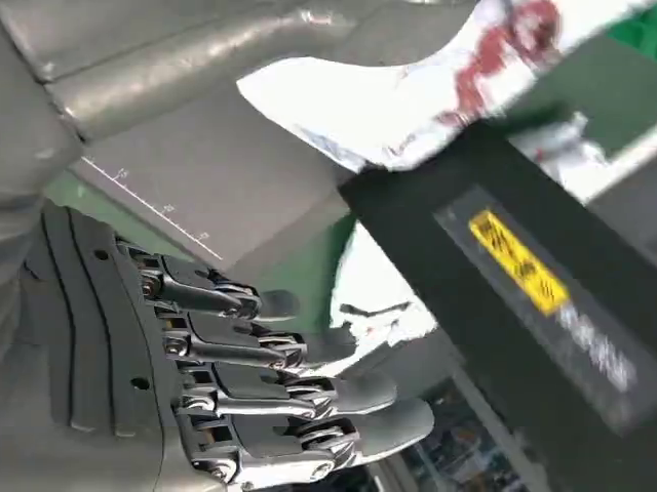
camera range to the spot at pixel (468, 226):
14.4 inches.
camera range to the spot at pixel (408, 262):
14.8 inches.
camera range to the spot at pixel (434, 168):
15.9 inches.
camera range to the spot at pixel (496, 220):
14.1 inches.
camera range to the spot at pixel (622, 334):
11.4 inches.
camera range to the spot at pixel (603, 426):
10.7 inches.
